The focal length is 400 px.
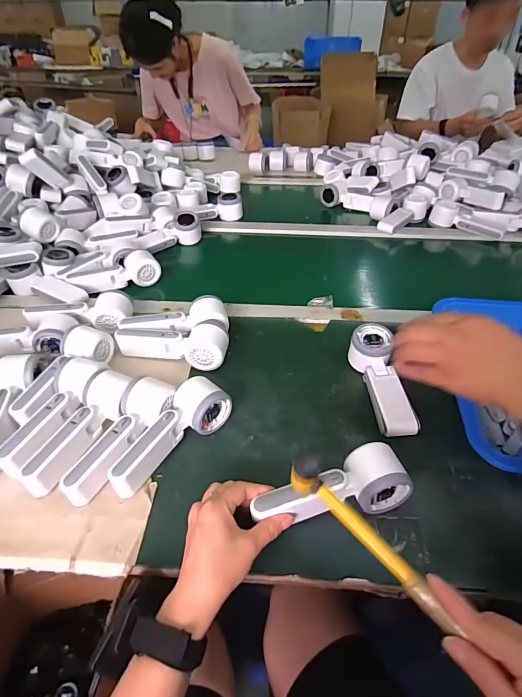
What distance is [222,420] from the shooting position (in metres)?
0.518

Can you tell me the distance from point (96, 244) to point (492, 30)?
5.389ft

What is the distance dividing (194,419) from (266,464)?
0.337 feet

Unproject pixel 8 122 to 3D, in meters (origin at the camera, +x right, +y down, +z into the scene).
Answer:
(-0.616, -0.550, 0.978)

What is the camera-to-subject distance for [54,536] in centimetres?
41.7

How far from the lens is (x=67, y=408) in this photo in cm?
50.7

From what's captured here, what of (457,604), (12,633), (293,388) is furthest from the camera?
(12,633)

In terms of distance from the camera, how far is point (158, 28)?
1305 mm

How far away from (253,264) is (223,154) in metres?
0.662

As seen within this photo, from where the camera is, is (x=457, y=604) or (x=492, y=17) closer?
(x=457, y=604)

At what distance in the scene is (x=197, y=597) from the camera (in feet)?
1.093

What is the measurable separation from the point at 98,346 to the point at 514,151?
145.9cm

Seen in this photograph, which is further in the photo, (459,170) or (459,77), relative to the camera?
(459,77)

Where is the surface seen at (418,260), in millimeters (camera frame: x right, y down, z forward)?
(423, -236, 1075)

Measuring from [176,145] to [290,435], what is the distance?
4.018 ft

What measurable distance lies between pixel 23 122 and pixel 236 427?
1.027m

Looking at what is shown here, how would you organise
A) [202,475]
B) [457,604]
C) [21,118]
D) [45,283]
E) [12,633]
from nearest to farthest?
[457,604] < [202,475] < [45,283] < [12,633] < [21,118]

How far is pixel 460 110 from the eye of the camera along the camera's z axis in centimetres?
165.1

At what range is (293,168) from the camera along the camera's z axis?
1.309m

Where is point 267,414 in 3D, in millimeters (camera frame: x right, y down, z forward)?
(9, 89, 536)

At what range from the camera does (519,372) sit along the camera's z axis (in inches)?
15.46

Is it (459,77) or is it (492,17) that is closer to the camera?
(492,17)

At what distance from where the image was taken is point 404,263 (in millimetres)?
1099
